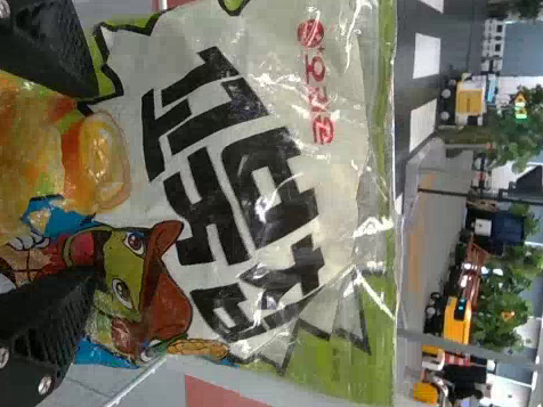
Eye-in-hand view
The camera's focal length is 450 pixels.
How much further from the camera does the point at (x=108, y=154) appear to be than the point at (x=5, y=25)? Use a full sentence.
Along the optical axis, the point at (x=108, y=154) lies beyond the point at (x=5, y=25) by 0.049 meters.

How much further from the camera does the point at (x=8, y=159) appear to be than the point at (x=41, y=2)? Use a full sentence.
Along the optical axis, the point at (x=8, y=159) lies beyond the point at (x=41, y=2) by 0.045 meters.

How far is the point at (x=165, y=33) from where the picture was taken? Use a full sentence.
The range from the camera to the point at (x=165, y=33) is 0.159 meters.

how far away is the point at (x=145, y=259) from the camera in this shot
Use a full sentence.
Measured from the camera, the point at (x=145, y=259) is 0.161 meters away.

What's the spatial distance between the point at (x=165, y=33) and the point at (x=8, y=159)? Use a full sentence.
distance from the point at (x=165, y=33) to the point at (x=8, y=159) is roughly 0.077 meters

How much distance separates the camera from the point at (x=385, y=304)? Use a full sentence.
The camera sees the point at (x=385, y=304) at a depth of 0.163 meters.

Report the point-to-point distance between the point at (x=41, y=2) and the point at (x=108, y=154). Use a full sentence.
The straight-line distance between the point at (x=41, y=2) and the point at (x=108, y=154) is 0.055 meters.

